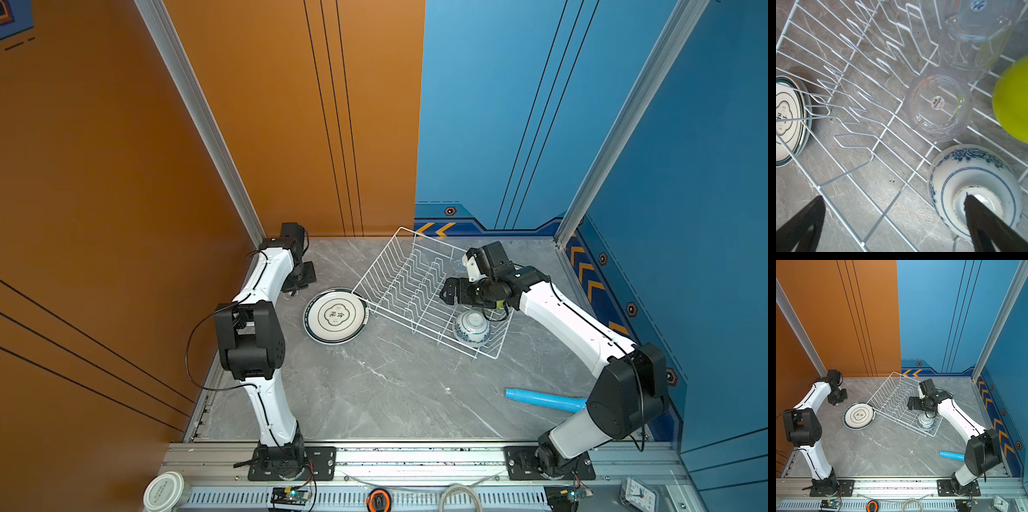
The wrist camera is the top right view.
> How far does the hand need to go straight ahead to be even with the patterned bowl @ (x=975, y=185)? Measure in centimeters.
4.4 centimeters
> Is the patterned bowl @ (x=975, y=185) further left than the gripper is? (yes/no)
No
